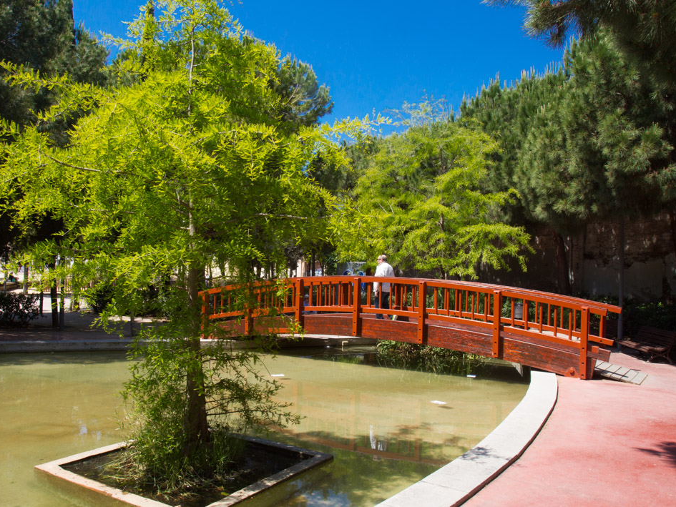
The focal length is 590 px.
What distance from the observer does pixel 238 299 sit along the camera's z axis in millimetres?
5429

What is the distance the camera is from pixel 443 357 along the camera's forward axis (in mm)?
13160

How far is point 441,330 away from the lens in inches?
430

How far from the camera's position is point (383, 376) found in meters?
11.5

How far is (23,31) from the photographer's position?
15.9m

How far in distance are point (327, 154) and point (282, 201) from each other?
0.59 m

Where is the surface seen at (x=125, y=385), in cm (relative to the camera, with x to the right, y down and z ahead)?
(-189, 117, 517)

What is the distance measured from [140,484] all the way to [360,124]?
365 centimetres

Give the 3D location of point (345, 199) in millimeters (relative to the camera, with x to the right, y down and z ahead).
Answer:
(71, -513, 5601)

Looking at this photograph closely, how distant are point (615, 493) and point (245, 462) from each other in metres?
3.24

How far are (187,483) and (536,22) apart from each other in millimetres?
6268

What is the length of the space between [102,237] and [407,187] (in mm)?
11946

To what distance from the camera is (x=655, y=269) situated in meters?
16.5

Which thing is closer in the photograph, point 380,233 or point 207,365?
point 207,365

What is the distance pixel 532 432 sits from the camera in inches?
231

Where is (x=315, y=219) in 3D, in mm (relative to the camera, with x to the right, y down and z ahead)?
(-210, -305, 5360)

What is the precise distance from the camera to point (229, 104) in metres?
5.20

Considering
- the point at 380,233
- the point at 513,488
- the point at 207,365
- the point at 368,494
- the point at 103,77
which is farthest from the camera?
the point at 103,77

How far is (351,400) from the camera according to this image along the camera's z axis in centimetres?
923

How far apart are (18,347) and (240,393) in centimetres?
874

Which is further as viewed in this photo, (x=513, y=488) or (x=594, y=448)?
(x=594, y=448)

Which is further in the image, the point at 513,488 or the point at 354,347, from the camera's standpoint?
the point at 354,347

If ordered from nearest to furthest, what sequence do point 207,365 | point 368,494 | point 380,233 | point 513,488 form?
point 513,488 < point 368,494 < point 207,365 < point 380,233
